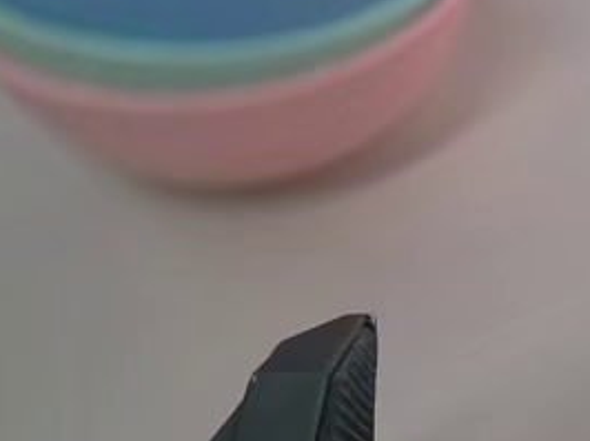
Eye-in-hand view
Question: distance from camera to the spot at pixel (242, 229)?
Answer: 9.1 inches.

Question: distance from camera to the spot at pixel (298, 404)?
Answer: 2.9 inches.

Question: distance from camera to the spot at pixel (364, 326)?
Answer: 4.0 inches.

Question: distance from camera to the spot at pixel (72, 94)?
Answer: 7.9 inches.

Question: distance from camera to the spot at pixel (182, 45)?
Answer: 7.3 inches.

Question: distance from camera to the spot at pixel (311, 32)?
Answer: 7.4 inches.

